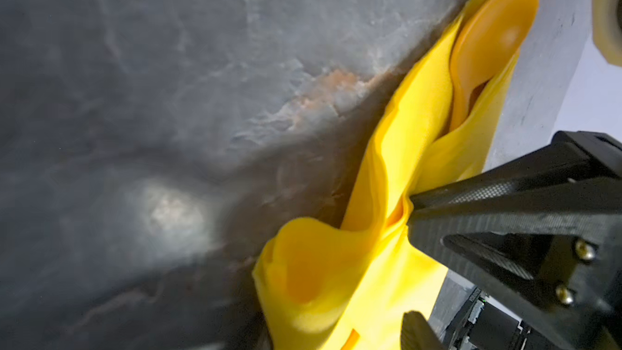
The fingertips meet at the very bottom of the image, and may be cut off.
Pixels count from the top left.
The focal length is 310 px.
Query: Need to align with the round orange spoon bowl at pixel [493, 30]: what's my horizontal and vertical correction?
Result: right by 6.9 cm; up by 7.2 cm
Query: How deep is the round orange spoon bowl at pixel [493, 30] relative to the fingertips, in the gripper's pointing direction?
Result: 7.5 cm
